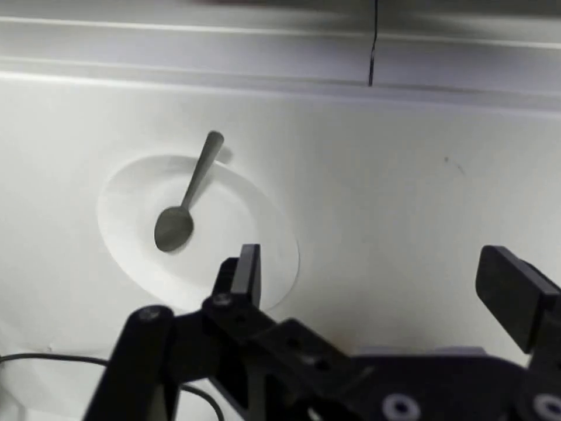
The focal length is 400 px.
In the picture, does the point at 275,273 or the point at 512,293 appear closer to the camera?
the point at 512,293

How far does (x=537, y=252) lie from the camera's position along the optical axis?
313 millimetres

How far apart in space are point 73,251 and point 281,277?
226 millimetres

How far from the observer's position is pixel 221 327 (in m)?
0.104

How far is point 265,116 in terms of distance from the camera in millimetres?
296

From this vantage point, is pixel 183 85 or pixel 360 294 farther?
pixel 360 294

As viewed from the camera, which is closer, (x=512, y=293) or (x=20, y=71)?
(x=512, y=293)

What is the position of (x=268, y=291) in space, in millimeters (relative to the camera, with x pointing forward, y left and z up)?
(382, 11, -77)

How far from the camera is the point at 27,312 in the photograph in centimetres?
50.9

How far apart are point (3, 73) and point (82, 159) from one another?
0.283 ft

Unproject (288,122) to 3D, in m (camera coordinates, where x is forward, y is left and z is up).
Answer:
(0.295, -0.006, 0.065)

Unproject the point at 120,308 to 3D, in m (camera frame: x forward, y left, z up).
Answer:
(0.466, 0.185, -0.113)

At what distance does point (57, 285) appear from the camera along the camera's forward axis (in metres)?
0.465

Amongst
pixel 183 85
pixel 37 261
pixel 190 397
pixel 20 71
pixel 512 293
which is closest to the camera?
pixel 512 293

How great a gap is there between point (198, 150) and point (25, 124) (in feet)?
0.522

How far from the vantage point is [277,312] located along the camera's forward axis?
414mm

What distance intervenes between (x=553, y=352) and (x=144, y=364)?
3.57 inches

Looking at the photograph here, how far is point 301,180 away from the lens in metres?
0.320

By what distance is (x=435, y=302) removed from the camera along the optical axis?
364 mm

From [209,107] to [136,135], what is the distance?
0.072 m

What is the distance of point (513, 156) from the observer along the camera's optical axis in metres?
0.275

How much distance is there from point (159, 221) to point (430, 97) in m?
0.245

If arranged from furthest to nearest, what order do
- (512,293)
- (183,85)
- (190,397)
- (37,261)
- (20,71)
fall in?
(190,397) > (37,261) > (20,71) > (183,85) > (512,293)
